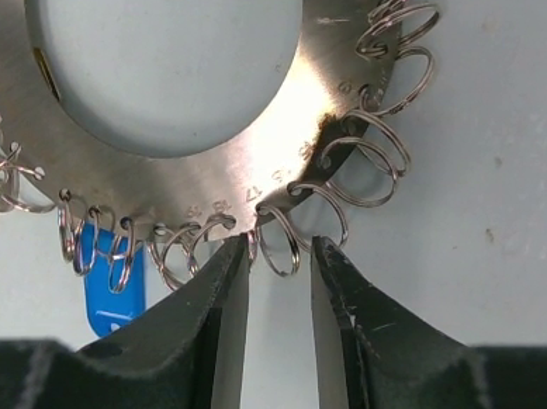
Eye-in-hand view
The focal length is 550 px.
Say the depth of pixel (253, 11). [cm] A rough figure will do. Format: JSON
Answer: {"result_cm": 16}
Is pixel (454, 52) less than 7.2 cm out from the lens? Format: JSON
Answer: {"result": false}
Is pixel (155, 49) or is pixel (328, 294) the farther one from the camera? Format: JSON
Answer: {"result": "pixel (155, 49)"}
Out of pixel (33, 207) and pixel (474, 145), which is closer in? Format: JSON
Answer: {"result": "pixel (474, 145)"}
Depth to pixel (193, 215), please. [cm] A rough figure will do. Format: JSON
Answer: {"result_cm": 17}
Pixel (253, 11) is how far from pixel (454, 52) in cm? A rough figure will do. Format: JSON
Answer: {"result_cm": 6}
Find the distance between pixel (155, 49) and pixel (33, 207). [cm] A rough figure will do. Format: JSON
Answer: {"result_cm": 7}
